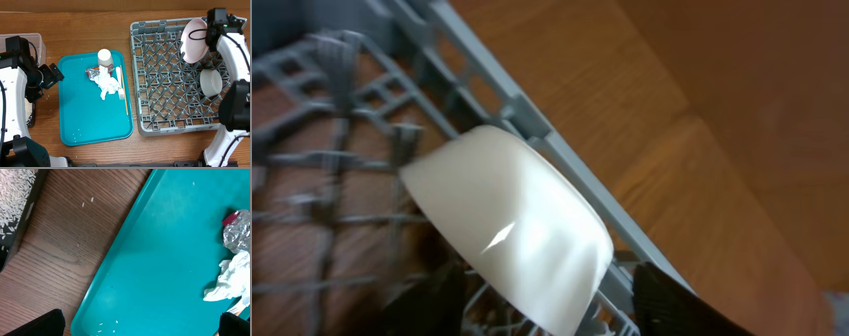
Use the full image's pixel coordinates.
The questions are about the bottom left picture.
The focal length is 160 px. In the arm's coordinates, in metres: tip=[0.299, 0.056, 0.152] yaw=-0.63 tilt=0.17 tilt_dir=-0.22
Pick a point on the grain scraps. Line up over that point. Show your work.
Grain scraps: pixel (6, 199)
Where the gripper would land: (125, 242)
Gap right in the picture ≈ -0.141 m
Gap up in the picture ≈ 0.061 m
Picture right, in the arm's axes = (cos(yaw), sin(yaw)) = (cos(-0.63), sin(-0.63)) = (0.808, -0.589)
Picture up, in the arm's axes = (-sin(yaw), cos(yaw)) = (0.589, 0.808)
Move = gap right · picture right + gap up · picture up = -0.141 · (0.808, -0.589) + 0.061 · (0.589, 0.808) = (-0.078, 0.132) m
Goal = tip + move = (0.299, 0.056) + (-0.078, 0.132) = (0.221, 0.188) m
Distance to move = √((-0.078)² + 0.132²) = 0.153 m
Lined up to begin with (within 0.02 m)? 0.153 ≥ 0.02, so no
